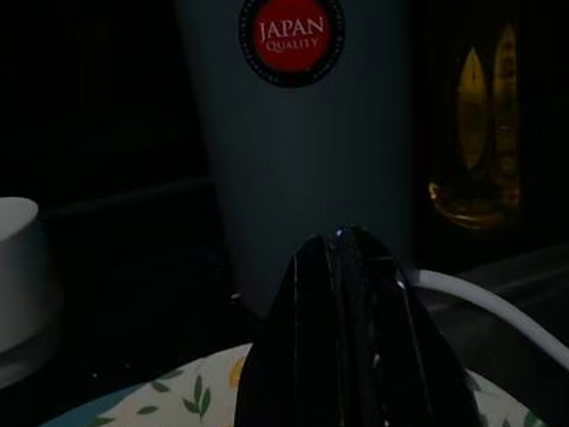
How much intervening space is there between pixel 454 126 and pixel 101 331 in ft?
0.806

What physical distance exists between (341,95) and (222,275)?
0.160 meters

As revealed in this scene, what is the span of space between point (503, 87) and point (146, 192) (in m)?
0.238

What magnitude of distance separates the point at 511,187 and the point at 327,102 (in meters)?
0.186

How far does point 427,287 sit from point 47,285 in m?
0.211

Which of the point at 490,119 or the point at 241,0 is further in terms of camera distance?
the point at 490,119

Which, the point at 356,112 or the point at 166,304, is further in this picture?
the point at 166,304

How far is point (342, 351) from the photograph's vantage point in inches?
3.05

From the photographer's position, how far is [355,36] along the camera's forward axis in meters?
0.241

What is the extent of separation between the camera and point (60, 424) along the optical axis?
229mm

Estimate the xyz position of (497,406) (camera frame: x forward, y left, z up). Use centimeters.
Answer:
(18.9, -6.9, -6.2)

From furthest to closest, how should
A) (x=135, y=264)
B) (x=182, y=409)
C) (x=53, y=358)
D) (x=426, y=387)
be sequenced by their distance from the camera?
1. (x=135, y=264)
2. (x=53, y=358)
3. (x=182, y=409)
4. (x=426, y=387)

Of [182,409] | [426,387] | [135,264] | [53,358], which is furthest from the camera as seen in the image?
[135,264]

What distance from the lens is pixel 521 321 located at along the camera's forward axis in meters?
0.327

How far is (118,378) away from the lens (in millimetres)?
294

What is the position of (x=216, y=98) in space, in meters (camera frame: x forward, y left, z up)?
(0.254, 0.030, 0.051)

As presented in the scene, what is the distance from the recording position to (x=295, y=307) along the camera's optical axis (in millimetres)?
84

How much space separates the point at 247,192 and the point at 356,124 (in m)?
0.061

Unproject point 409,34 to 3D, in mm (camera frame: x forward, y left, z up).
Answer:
(266, -59, 85)

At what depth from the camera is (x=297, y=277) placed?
90mm

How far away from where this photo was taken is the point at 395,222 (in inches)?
11.64

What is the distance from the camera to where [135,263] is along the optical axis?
38.7cm

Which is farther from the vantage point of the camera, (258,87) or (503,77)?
(503,77)
